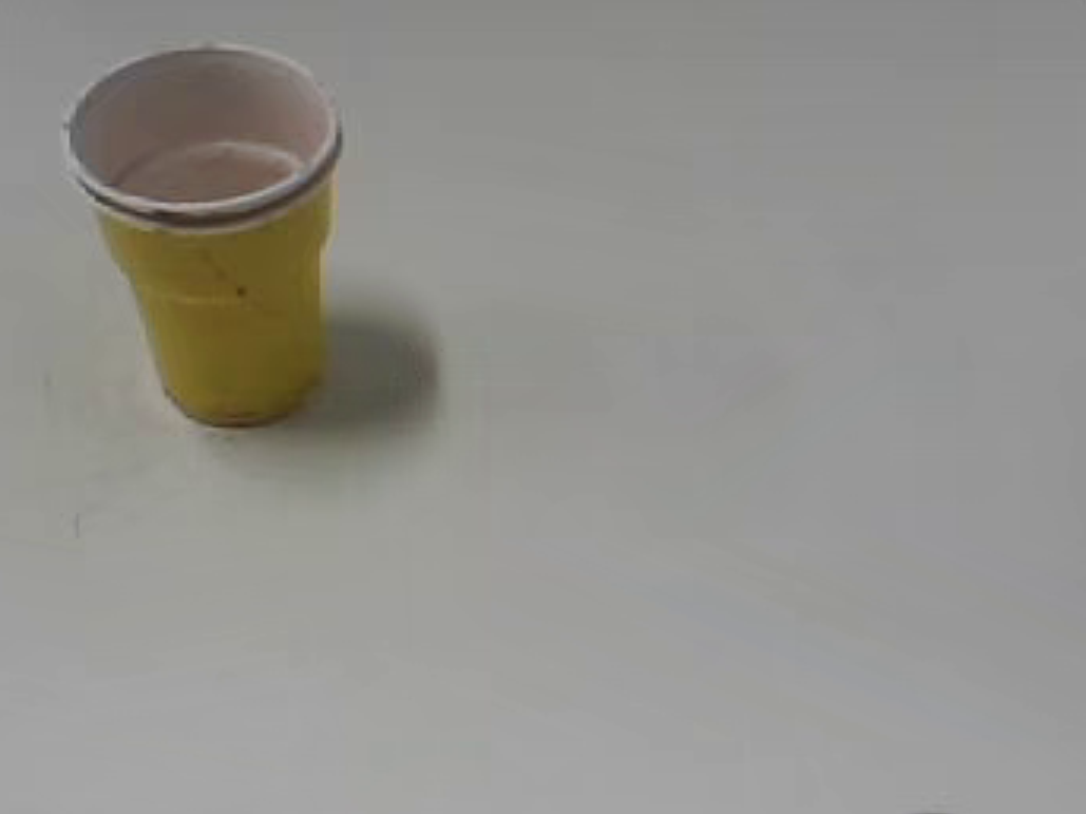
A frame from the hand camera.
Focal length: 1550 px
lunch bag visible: no
paper cup position in the image: (216, 232)
